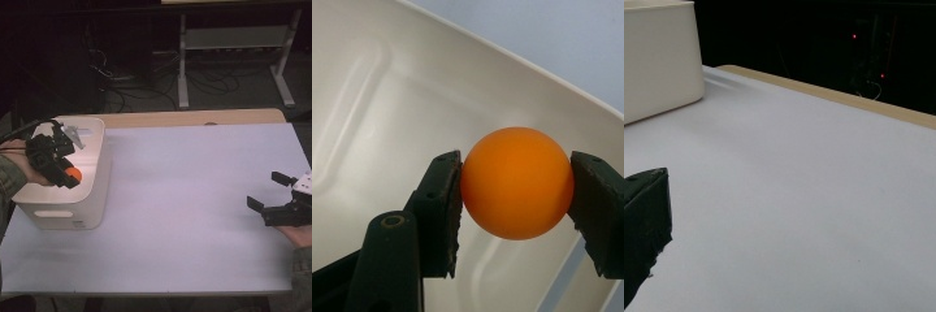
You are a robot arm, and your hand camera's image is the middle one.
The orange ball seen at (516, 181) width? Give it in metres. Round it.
0.03 m
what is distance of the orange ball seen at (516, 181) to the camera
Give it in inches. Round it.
3 in
